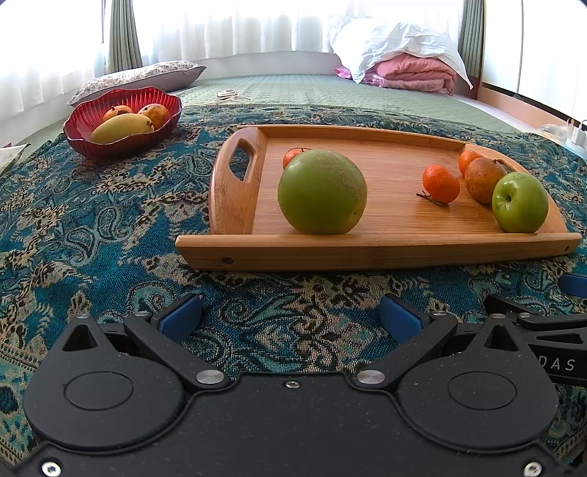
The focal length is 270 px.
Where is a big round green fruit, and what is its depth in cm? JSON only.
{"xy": [322, 192], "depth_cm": 15.7}
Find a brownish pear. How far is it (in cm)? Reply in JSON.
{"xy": [483, 180], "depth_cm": 21.9}
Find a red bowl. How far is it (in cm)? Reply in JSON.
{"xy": [121, 141], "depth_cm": 32.2}
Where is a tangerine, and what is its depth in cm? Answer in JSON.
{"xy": [440, 184], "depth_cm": 21.8}
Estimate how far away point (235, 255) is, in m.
0.160
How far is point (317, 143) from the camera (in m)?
0.345
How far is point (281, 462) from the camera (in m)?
0.036
